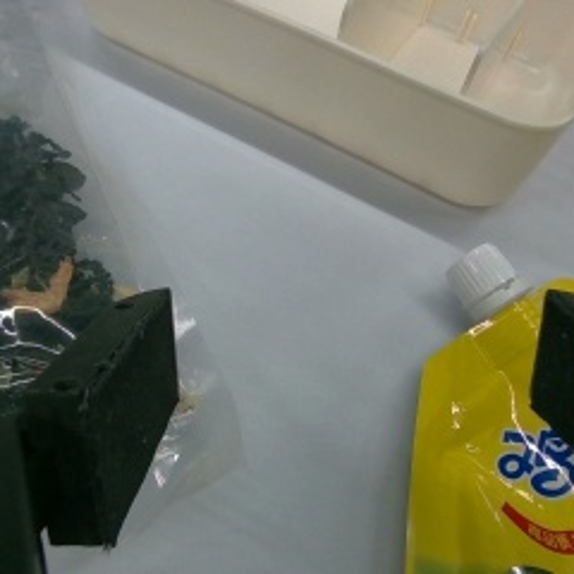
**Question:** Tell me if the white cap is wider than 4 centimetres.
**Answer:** No

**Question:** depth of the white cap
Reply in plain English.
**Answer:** The depth of the white cap is 16.4 centimetres.

